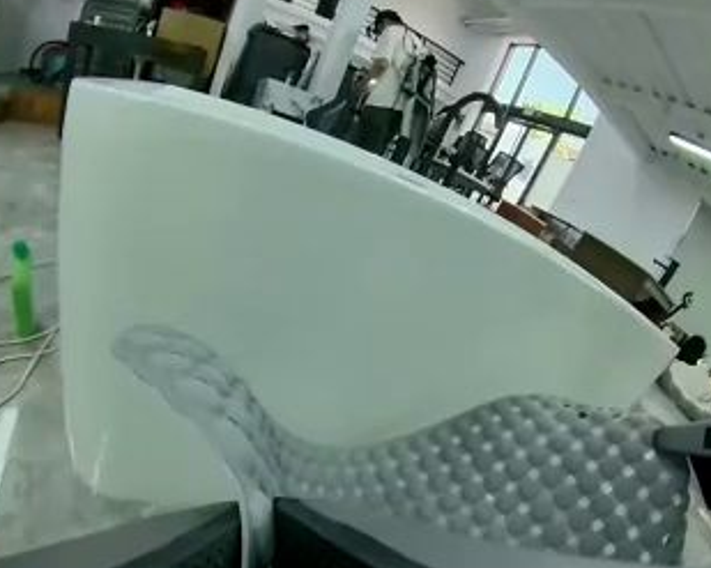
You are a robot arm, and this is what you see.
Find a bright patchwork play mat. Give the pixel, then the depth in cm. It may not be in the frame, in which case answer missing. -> missing
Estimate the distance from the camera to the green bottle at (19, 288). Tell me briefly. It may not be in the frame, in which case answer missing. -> Depth: 48.0cm.
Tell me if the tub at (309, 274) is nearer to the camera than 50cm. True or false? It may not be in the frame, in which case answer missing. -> True
